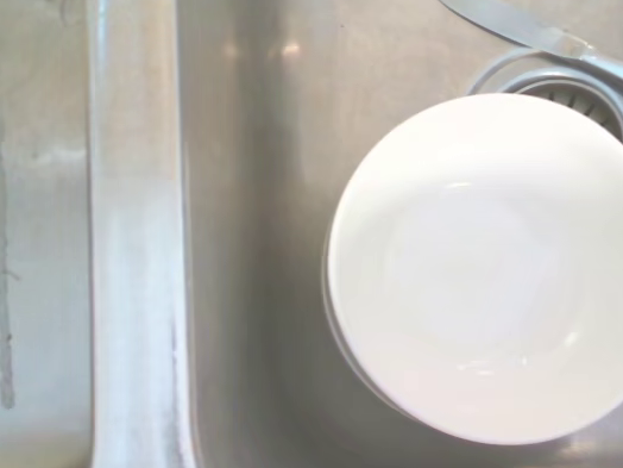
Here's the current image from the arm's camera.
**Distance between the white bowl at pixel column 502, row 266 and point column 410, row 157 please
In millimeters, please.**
71 millimetres.

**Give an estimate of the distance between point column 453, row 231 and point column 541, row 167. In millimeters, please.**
51 millimetres.

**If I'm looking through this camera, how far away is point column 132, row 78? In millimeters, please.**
233 millimetres.

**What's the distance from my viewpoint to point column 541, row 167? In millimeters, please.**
336 millimetres.

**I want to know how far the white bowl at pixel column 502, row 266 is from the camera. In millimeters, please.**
346 millimetres.

